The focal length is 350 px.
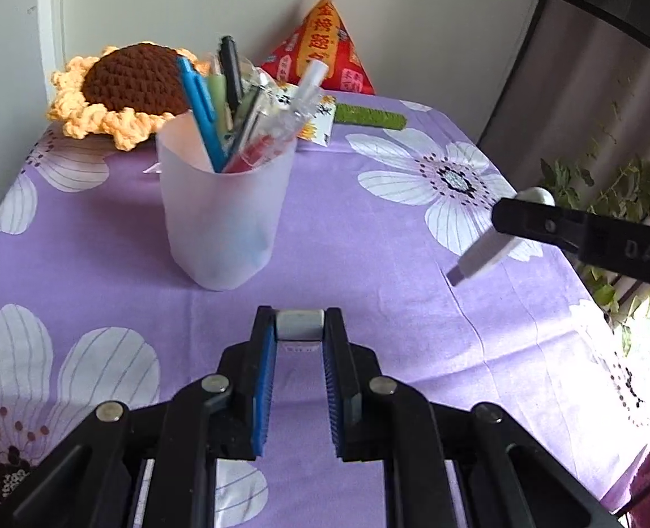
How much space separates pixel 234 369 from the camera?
9.0cm

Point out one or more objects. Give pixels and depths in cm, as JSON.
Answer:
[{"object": "frosted pen cup", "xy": [222, 214], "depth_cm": 17.0}]

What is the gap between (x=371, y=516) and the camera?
0.150 meters

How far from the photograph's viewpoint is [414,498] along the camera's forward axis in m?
0.051

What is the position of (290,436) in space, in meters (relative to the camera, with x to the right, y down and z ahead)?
(-0.017, 0.094, 0.171)

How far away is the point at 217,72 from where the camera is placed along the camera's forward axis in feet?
0.601

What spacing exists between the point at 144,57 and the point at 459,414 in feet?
1.171

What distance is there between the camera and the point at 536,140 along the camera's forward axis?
767 millimetres

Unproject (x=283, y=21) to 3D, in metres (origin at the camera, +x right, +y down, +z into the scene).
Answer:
(-0.073, -0.455, 0.535)

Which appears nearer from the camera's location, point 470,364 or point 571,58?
point 470,364

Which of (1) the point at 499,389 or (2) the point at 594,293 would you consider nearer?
(1) the point at 499,389

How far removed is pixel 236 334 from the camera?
0.203 metres

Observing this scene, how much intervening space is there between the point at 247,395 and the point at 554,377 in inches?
10.66

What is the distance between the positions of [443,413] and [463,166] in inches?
16.09

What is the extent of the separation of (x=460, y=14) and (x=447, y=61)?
0.126m

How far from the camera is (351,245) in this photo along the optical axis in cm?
27.6

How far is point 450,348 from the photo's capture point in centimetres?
23.4

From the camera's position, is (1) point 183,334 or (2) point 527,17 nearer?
(1) point 183,334
